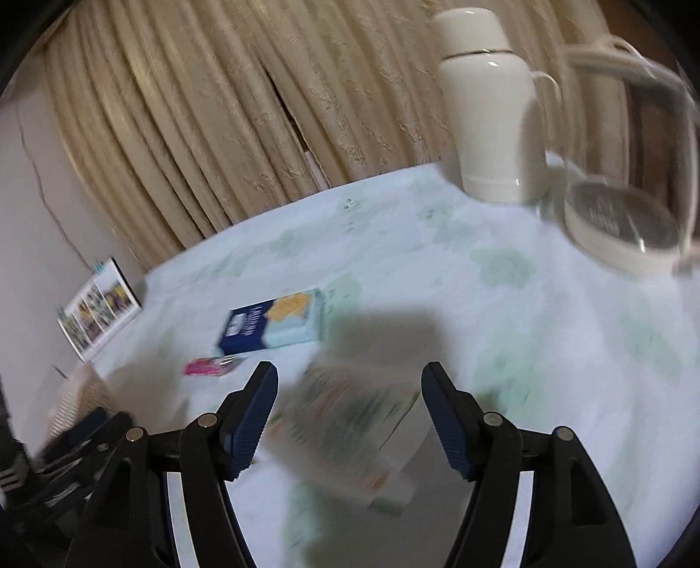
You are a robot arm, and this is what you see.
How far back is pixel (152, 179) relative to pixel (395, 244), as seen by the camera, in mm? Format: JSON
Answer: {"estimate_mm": 468}
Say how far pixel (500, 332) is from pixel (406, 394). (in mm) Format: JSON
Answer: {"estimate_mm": 77}
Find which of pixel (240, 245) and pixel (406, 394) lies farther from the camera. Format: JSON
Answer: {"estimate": "pixel (240, 245)"}
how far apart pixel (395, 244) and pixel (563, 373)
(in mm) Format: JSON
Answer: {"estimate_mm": 210}
